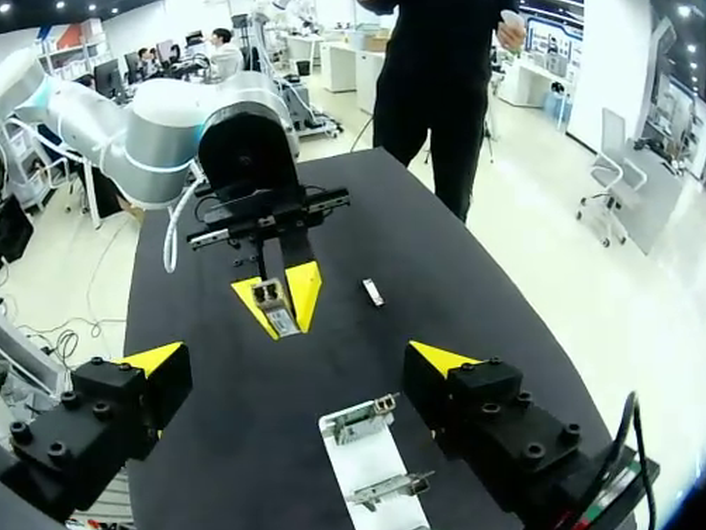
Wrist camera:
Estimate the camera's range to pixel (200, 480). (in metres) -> Approx. 0.27 m
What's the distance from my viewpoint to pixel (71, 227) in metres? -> Approx. 1.72 m
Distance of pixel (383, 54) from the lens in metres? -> Approx. 2.43 m
